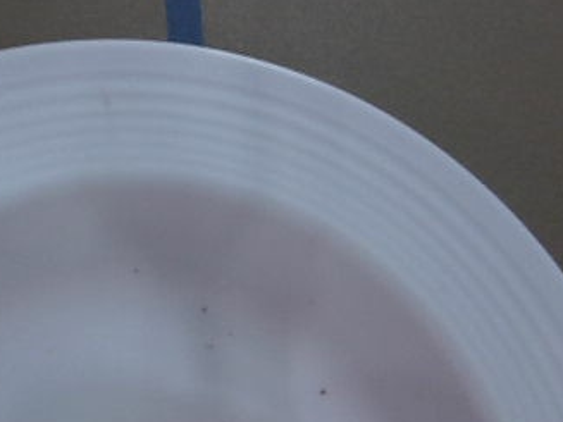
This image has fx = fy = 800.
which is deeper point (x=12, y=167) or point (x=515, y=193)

Point (x=515, y=193).

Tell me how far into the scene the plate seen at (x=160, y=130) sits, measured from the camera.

About 6.7 inches.

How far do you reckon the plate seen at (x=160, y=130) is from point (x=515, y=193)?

About 4.2 inches.

